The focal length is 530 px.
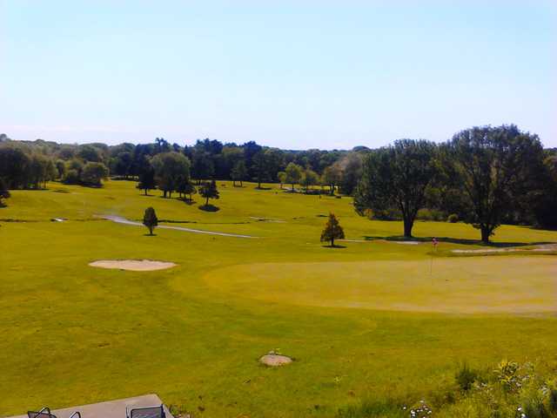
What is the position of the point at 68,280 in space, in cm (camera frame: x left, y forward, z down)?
(1364, 3412, 466)

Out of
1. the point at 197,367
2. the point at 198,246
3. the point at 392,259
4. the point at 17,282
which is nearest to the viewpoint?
the point at 197,367

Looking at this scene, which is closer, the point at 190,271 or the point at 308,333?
the point at 308,333

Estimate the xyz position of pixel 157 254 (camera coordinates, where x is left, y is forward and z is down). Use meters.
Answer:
(11.38, 49.28, 4.28)

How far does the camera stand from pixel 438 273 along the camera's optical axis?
37.7 m

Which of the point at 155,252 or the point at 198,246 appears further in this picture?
the point at 198,246

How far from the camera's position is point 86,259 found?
1753 inches

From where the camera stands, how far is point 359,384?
625 inches

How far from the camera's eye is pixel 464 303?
28.1 m

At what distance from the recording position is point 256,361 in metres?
19.0

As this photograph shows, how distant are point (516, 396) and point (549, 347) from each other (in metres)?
7.07

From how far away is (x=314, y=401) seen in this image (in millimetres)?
14773

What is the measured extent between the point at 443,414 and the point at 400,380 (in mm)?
2680

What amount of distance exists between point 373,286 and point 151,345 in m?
15.9

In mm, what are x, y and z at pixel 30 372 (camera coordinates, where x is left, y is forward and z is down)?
(8831, 18688, 5800)

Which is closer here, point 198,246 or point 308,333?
point 308,333

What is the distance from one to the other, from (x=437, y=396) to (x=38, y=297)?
23292 mm

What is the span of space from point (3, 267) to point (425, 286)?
29.9 meters

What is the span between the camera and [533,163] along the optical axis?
2697 inches

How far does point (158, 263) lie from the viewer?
144 ft

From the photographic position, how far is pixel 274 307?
90.1 feet

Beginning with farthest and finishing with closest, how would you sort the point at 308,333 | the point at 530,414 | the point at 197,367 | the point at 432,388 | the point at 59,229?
the point at 59,229, the point at 308,333, the point at 197,367, the point at 432,388, the point at 530,414

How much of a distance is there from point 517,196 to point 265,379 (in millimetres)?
62691
